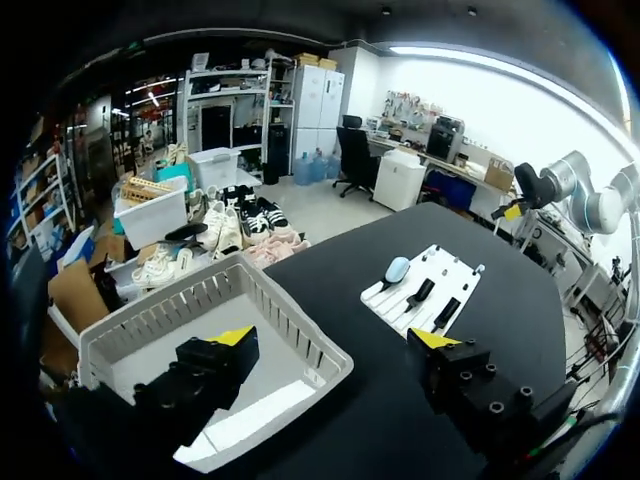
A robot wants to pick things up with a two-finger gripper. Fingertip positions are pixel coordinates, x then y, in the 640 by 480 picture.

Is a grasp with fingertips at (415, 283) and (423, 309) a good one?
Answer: Yes

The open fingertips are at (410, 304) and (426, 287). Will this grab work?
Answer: No

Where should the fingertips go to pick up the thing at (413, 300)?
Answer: [[407, 293], [426, 307]]

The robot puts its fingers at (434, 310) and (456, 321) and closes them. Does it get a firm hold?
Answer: Yes

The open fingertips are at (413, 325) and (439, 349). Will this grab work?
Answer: No

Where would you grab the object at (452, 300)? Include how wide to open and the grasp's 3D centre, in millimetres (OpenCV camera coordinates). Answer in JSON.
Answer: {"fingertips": [[433, 312], [451, 327]], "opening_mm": 44, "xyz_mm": [186, 117, 317]}

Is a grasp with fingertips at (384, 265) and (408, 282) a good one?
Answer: Yes

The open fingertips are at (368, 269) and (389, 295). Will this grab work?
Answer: No

